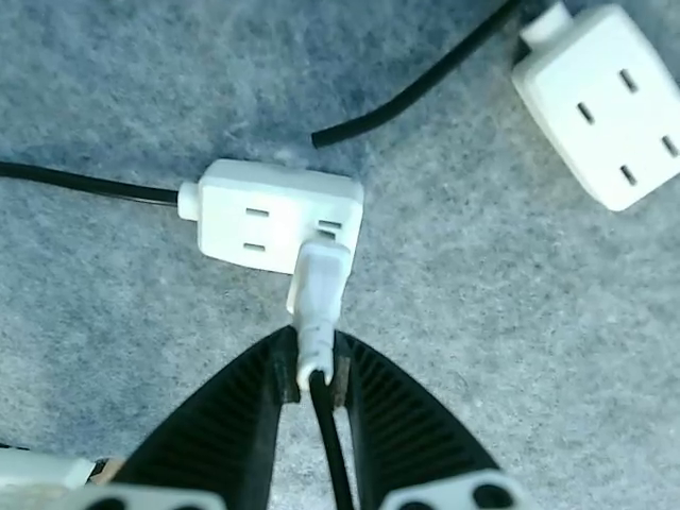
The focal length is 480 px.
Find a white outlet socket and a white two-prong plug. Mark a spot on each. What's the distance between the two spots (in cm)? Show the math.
White outlet socket: at (266, 214), depth ≈ 14.7 cm
White two-prong plug: at (320, 285), depth ≈ 12.8 cm
Offset across the image ≈ 2.7 cm
Depth offset = 14.7 - 12.8 = 1.9 cm
Straight-line distance = √(offset across the image² + depth offset²) = √(2.7² + 1.9²) = 3.3 cm
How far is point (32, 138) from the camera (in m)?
0.15
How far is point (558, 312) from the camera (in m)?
0.18
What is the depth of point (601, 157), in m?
0.14
